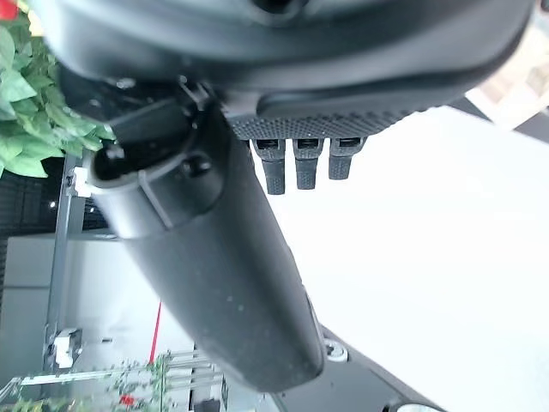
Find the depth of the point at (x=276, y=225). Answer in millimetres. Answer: 81 mm
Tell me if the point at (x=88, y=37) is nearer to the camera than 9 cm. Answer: yes
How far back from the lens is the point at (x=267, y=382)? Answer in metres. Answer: 0.091 m
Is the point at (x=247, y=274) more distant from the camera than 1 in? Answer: yes
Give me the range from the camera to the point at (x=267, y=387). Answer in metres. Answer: 0.092 m
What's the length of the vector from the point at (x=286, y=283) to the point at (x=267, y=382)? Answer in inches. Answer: 1.5 in
